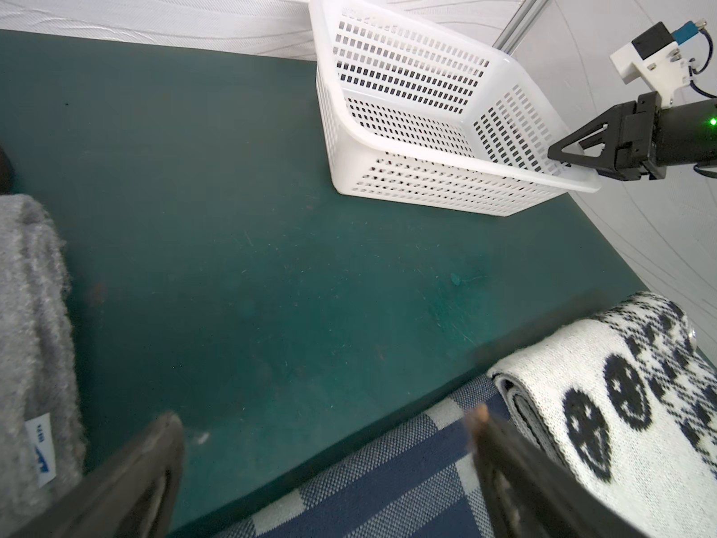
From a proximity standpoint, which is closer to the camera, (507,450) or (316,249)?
(507,450)

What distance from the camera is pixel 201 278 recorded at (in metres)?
0.236

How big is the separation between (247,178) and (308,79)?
0.215 meters

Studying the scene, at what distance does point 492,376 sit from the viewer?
293mm

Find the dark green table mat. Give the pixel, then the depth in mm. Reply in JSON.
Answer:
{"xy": [254, 233], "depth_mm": 276}

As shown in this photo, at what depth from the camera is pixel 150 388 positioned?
0.623 feet

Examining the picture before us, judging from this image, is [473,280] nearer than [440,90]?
Yes

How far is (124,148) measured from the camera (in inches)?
10.11

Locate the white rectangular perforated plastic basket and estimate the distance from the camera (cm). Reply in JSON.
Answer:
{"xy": [439, 181], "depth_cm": 33.7}

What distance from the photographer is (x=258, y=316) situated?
243 millimetres

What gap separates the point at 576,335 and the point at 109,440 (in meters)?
0.417

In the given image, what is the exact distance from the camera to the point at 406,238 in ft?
1.171

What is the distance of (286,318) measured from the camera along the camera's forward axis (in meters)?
0.253

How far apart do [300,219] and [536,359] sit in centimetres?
25.8

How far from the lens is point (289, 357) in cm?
23.9

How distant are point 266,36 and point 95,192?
1.051 feet

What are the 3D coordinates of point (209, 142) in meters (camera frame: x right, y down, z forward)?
(-0.158, -0.125, 0.302)

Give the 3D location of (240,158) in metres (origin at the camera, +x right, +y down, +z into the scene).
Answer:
(-0.127, -0.110, 0.309)

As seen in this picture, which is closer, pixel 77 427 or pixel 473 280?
pixel 77 427
